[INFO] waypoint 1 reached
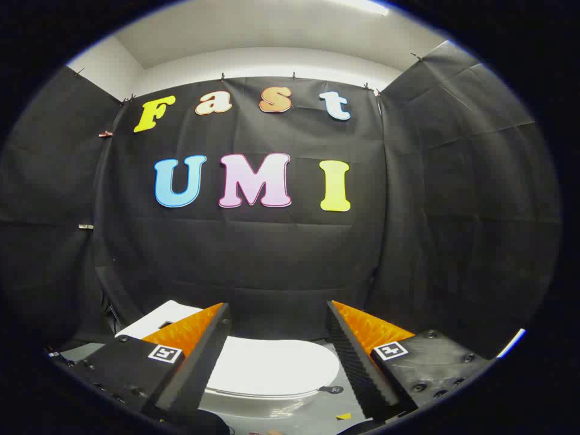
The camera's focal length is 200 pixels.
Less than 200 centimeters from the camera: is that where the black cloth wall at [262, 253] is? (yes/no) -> Yes
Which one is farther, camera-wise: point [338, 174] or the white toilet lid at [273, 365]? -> Point [338, 174]
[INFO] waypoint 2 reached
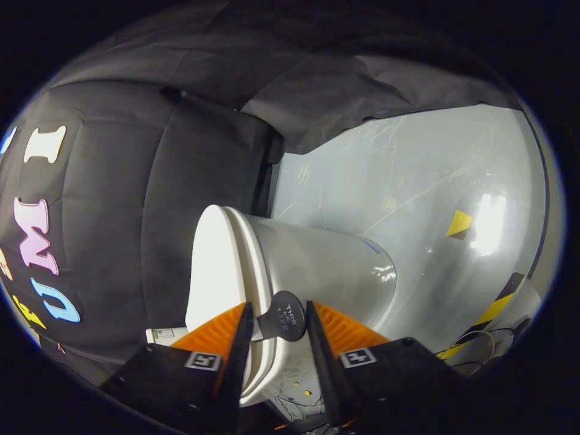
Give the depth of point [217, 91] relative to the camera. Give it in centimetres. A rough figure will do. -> 56 centimeters
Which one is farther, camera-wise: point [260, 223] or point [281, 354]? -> Point [260, 223]
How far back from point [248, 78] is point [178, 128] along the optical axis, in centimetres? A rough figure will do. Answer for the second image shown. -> 8 centimeters
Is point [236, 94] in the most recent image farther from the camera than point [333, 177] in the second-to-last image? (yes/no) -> No
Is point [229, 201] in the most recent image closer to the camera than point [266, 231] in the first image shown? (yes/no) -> Yes
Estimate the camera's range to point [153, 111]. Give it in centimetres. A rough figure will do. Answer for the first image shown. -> 94 centimeters
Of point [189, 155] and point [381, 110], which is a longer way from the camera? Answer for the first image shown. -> Point [381, 110]
